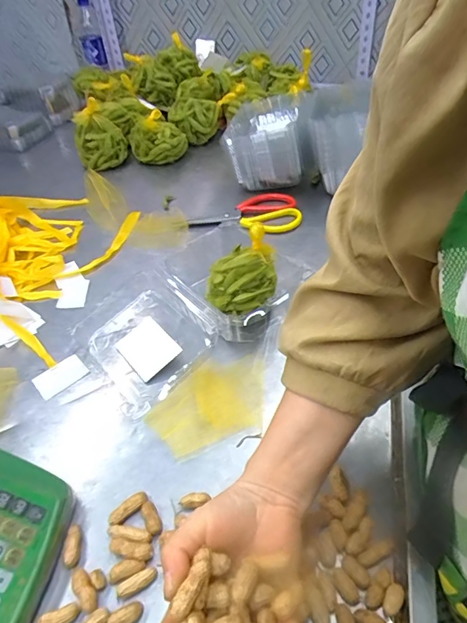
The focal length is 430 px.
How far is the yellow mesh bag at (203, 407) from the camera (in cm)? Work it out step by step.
Edge pixels: (145, 421), (262, 371)
Real size across the view ~ 15.0 cm
Apparent size = sqrt((262 - 145)**2 + (421 - 371)**2) = 127 px
Depth = focal length * real size / apparent size = 430 * 15.0 / 127 = 50.8 cm
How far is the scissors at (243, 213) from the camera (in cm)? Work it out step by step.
Edge pixels: (187, 220), (302, 220)
Real size across the view ~ 20.8 cm
Apparent size = 302 - 187 = 115 px
Depth = focal length * real size / apparent size = 430 * 20.8 / 115 = 77.8 cm
